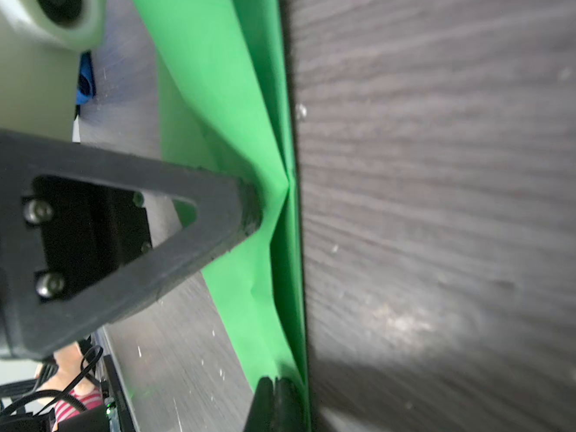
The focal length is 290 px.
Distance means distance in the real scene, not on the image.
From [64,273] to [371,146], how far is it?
9.8cm

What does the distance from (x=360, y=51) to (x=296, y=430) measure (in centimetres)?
8.2

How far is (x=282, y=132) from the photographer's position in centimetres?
7.9

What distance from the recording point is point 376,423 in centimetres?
6.9

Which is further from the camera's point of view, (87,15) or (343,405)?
(87,15)

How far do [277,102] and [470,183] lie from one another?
5.0cm

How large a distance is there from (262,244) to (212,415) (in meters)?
0.106

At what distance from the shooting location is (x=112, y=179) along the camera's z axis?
8.6cm

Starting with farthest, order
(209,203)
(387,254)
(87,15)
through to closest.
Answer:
(87,15) > (209,203) > (387,254)

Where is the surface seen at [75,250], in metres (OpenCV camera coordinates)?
(-0.072, 0.011, 0.096)

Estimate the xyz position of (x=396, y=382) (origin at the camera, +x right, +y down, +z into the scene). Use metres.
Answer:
(0.024, 0.034, 0.064)

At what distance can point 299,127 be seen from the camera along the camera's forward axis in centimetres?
7.8

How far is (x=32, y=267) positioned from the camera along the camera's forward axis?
85mm

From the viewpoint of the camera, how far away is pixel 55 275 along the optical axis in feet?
0.288

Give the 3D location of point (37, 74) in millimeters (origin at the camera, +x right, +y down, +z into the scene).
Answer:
(-95, -50, 110)

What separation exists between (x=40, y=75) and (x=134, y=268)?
85 millimetres

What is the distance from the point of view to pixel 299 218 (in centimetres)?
8.3

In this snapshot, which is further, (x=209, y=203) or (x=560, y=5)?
(x=209, y=203)

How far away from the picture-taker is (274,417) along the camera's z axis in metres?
0.075

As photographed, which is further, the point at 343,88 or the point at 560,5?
the point at 343,88

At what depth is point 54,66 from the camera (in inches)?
4.51

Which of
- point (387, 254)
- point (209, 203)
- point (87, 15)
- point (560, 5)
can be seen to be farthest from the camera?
point (87, 15)

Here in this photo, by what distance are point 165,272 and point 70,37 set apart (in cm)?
9.6
